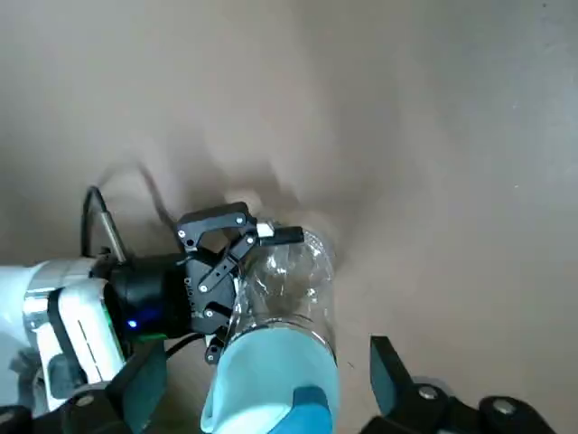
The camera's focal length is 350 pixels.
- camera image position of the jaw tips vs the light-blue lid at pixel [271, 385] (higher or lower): higher
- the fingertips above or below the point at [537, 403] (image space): above
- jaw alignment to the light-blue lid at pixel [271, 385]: 0.1 centimetres to the right, 1.6 centimetres down
